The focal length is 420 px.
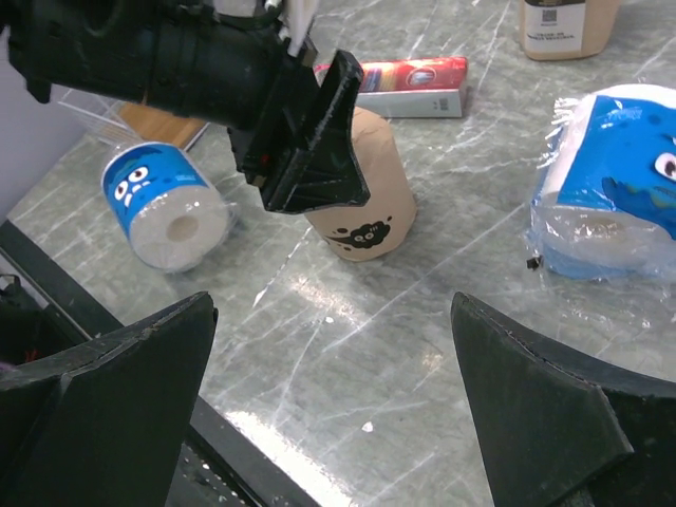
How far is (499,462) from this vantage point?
0.10 metres

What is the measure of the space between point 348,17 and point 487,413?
670 mm

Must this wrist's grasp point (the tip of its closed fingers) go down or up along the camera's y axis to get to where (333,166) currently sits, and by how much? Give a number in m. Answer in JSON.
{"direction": "up", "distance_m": 0.072}

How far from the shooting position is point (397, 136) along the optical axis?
1.633ft

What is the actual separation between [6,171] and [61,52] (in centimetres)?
64.3

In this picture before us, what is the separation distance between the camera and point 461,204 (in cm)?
43.0

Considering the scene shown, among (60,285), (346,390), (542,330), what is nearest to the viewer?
(542,330)

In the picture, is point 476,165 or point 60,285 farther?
point 60,285

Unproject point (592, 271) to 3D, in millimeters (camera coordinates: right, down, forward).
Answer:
(204, 17, 341)

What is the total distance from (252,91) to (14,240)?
2.040 ft

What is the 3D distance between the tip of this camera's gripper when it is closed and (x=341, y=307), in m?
0.27

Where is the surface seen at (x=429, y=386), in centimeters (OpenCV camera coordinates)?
(7.2, 11.6, 35.7)

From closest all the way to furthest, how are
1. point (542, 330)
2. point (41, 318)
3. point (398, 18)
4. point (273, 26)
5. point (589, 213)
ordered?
1. point (273, 26)
2. point (589, 213)
3. point (542, 330)
4. point (41, 318)
5. point (398, 18)

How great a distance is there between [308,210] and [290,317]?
0.18 meters

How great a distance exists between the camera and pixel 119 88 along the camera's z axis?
199mm

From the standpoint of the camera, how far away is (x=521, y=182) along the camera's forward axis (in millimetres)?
422

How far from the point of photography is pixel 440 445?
0.33 meters

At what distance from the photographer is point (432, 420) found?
343mm

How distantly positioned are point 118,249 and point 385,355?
1.281ft

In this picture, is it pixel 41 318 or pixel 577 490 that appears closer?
pixel 577 490

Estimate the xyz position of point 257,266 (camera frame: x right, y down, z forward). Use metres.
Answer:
(-0.100, 0.017, 0.468)

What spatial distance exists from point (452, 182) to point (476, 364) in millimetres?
352

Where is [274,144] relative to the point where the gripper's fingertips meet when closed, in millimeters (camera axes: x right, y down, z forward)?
(-37, -82, 96)

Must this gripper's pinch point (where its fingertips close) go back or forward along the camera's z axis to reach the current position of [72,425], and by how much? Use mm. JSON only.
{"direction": "back", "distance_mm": 76}

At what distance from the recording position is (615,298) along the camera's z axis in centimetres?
34.6

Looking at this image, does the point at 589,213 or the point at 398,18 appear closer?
the point at 589,213

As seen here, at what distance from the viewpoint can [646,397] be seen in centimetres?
5.4
